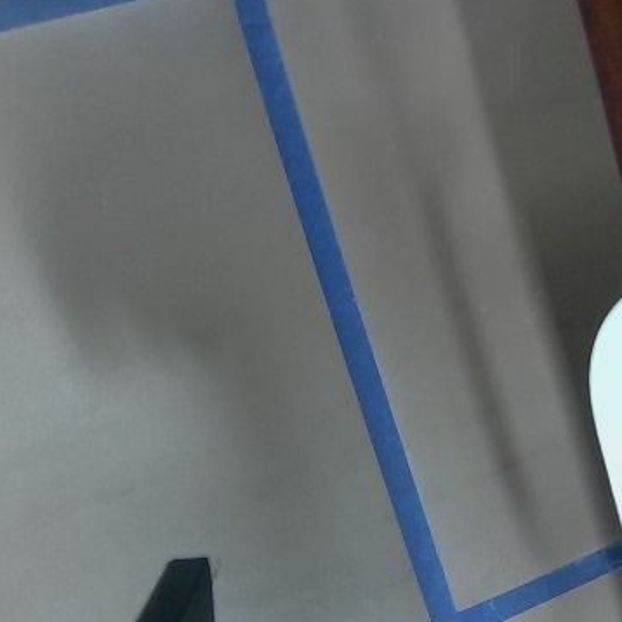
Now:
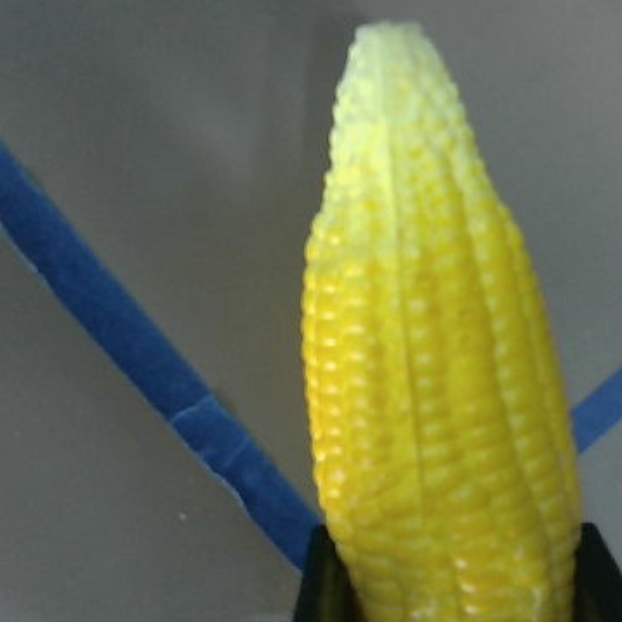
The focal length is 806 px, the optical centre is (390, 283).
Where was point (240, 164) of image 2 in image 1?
out of view
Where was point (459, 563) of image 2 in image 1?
out of view
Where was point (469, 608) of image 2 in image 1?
out of view
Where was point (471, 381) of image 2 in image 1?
out of view
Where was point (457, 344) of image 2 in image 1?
out of view
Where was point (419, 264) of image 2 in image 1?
out of view
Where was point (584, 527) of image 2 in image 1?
on the gripper
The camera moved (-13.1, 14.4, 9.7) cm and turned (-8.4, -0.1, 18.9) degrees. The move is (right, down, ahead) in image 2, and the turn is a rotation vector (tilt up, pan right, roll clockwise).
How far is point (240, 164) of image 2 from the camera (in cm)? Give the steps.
Same point in image 1: out of view, so can't triangulate
Estimated depth ≈ 15.1 cm
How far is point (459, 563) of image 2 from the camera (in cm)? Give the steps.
Same point in image 1: out of view, so can't triangulate
Estimated depth ≈ 12.7 cm
